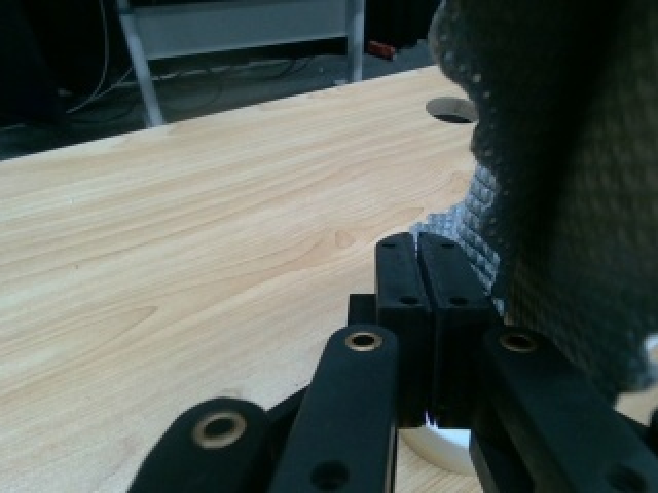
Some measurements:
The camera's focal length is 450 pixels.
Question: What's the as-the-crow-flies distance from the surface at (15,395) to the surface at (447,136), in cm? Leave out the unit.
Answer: 30.7

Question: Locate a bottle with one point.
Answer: no bottle visible

